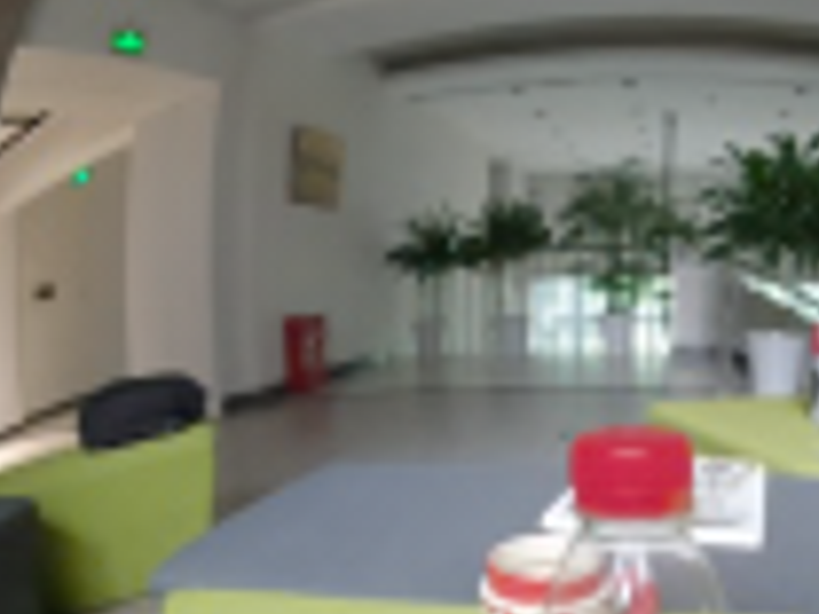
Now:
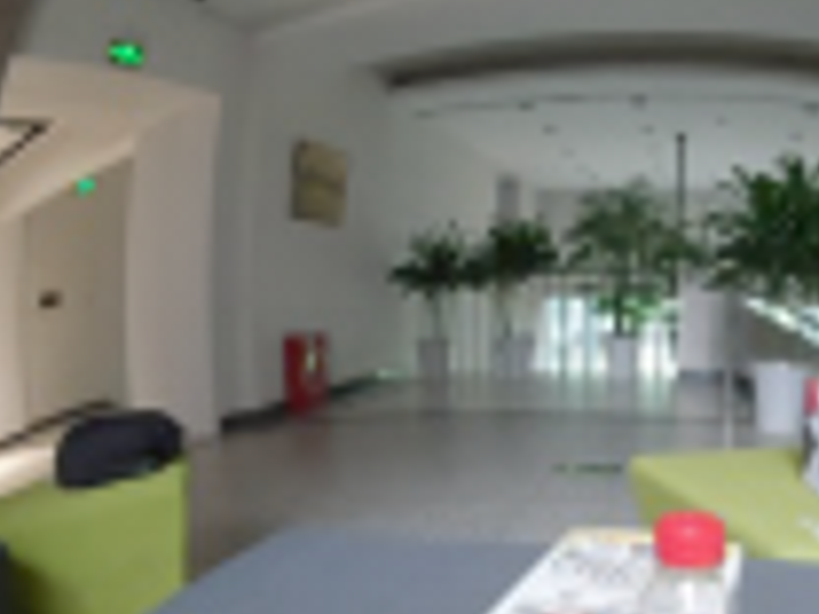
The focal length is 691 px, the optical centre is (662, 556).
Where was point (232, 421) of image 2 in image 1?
[234, 401]
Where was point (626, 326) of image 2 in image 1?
[620, 302]
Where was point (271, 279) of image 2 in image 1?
[270, 262]
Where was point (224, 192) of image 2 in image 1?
[223, 177]
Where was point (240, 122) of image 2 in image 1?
[238, 108]
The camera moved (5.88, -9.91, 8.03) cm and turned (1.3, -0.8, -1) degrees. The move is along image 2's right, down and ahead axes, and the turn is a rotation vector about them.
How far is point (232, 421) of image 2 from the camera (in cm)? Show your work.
Match in image 1: (234, 401)
Lens distortion: too large to triangulate
Depth by eye ≈ 414.0 cm
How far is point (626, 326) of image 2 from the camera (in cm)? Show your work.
Match in image 1: (620, 302)
Lens distortion: too large to triangulate
Depth by eye ≈ 587.1 cm
